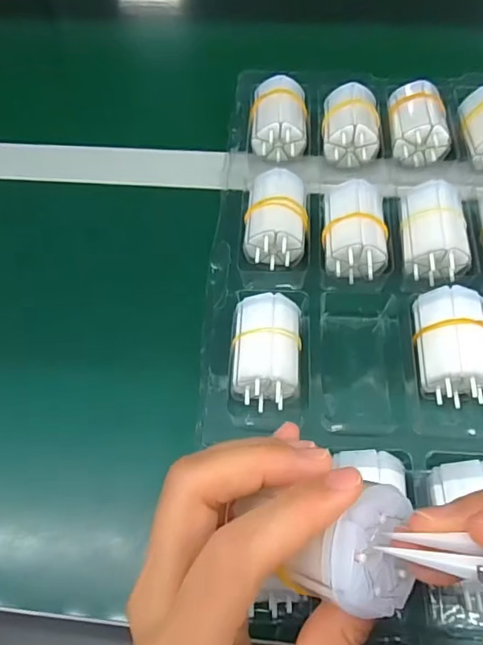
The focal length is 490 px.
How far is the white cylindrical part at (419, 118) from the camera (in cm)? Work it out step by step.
Edge pixels: (418, 80), (418, 168)
Physical span ≈ 6.5 cm
Span in pixels = 168 − 80 = 88 px
Depth = focal length × physical span / span in pixels = 490 × 6.5 / 88 = 36.2 cm
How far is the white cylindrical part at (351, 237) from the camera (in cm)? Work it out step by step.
Edge pixels: (352, 179), (352, 283)
Physical span ≈ 6.8 cm
Span in pixels = 283 − 179 = 104 px
Depth = focal length × physical span / span in pixels = 490 × 6.8 / 104 = 32.0 cm
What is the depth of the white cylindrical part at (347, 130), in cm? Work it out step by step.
Edge pixels: (350, 82), (350, 168)
Physical span ≈ 6.4 cm
Span in pixels = 168 − 82 = 86 px
Depth = focal length × physical span / span in pixels = 490 × 6.4 / 86 = 36.5 cm
